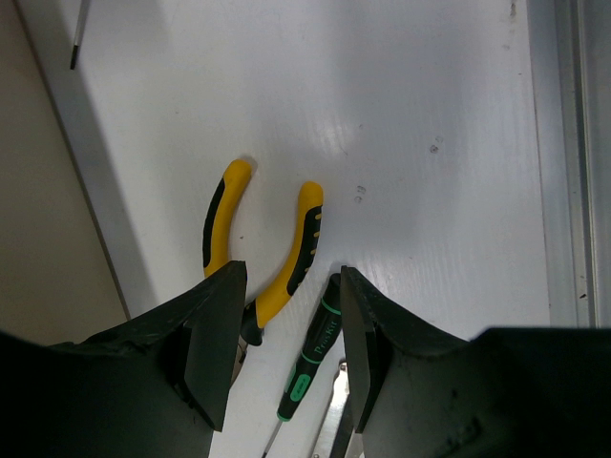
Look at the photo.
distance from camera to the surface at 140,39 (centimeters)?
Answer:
around 18.2 centimeters
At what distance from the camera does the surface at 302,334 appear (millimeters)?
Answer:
around 212 millimeters
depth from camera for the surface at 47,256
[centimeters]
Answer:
around 16.7 centimeters
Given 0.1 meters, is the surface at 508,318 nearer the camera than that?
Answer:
nope
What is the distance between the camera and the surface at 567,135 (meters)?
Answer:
around 0.165 meters
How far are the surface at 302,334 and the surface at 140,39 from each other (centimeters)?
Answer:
around 17.4 centimeters
